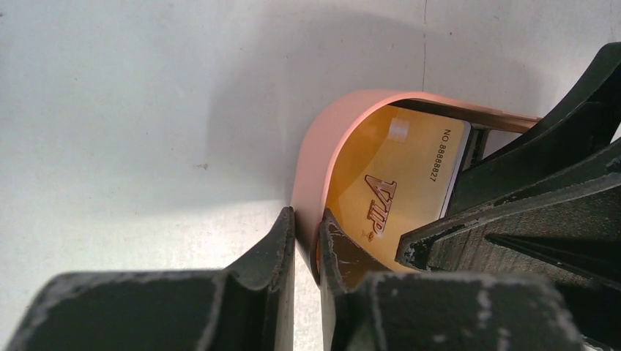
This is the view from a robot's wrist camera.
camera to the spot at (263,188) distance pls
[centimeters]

Approx. 15.6cm.

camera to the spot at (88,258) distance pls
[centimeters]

Approx. 13.5cm.

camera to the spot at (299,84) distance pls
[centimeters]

Approx. 14.9cm.

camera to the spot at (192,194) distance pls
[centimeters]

Approx. 14.4cm.

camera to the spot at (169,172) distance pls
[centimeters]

Approx. 13.8cm.

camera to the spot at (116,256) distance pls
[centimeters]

Approx. 13.9cm.

